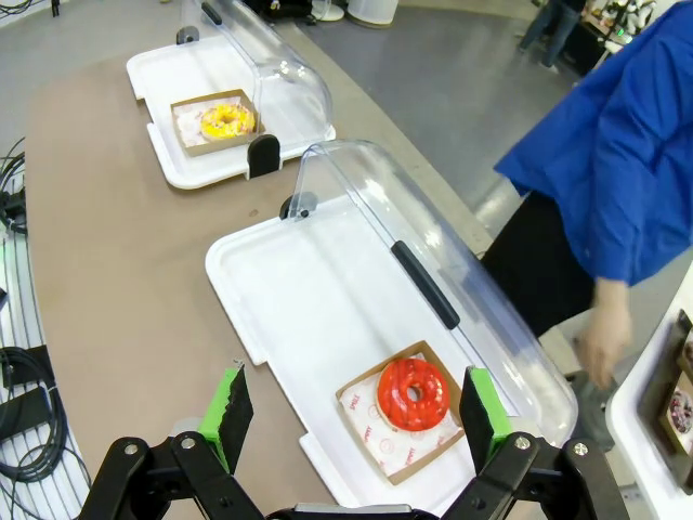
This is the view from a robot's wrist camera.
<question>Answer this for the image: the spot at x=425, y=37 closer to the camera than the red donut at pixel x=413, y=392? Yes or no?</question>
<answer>no</answer>
